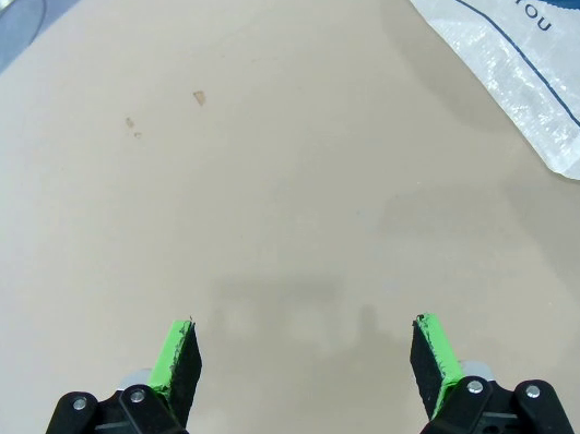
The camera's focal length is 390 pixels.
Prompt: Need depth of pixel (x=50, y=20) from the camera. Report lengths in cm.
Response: 36.1 cm

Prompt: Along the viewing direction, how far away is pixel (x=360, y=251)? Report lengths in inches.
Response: 9.7 in

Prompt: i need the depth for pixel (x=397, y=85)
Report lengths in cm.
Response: 26.1 cm

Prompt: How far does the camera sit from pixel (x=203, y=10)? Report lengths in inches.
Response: 11.8 in

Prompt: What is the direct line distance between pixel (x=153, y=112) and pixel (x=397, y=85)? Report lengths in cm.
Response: 18.4 cm

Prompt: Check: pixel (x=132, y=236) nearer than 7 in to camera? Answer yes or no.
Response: No

